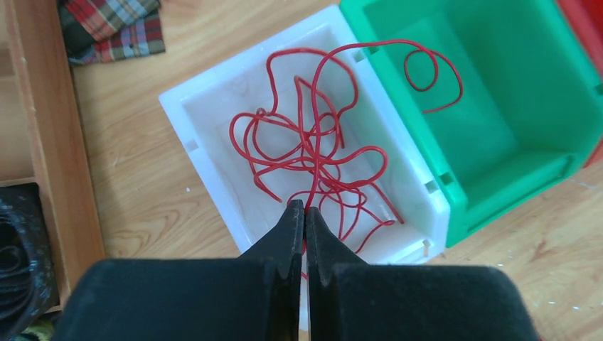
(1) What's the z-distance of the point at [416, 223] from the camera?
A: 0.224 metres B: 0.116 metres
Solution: A
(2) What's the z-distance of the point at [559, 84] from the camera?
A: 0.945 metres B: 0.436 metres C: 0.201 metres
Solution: C
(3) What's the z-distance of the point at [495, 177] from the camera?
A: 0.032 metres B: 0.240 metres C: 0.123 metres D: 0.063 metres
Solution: B
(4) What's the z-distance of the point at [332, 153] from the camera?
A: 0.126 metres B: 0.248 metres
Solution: B
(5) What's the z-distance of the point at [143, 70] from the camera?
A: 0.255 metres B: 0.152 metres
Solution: A
